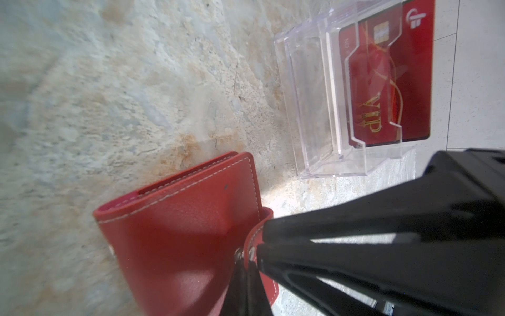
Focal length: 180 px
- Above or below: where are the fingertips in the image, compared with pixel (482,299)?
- above
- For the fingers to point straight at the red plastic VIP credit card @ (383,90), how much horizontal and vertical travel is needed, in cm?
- 10.6 cm to the right, 7.6 cm up
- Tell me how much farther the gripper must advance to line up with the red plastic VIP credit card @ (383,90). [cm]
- 7.9 cm
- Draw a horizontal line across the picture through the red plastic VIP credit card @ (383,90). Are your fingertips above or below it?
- below
